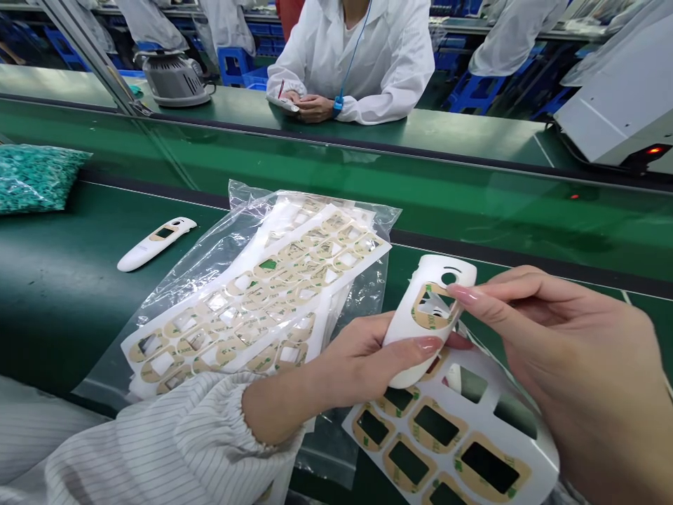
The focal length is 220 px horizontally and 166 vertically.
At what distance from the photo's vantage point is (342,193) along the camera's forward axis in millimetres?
1120

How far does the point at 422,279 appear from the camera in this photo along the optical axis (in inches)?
6.83

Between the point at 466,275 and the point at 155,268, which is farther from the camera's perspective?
the point at 155,268

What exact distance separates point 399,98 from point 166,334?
0.844 metres

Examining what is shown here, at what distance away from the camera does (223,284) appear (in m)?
0.261

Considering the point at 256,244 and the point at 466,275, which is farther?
the point at 256,244

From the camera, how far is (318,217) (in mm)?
314

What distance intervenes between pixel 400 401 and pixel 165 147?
3.428ft

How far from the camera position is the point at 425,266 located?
17.7cm

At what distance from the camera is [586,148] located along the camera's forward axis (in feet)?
1.853

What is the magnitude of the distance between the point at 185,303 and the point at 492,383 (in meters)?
0.300

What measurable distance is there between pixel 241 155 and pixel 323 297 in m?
0.915

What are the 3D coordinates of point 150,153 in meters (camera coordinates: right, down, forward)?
(-0.647, -0.459, 0.681)

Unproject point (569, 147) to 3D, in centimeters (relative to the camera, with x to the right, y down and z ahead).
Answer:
(58.6, -35.6, 61.6)

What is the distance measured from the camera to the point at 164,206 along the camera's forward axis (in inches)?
14.44

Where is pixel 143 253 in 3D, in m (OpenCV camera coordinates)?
(-0.283, 0.003, 0.291)

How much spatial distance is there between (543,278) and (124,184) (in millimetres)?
627

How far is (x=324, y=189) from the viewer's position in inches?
42.00

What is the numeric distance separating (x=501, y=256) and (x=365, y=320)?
0.303 m

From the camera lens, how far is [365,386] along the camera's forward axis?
5.63 inches
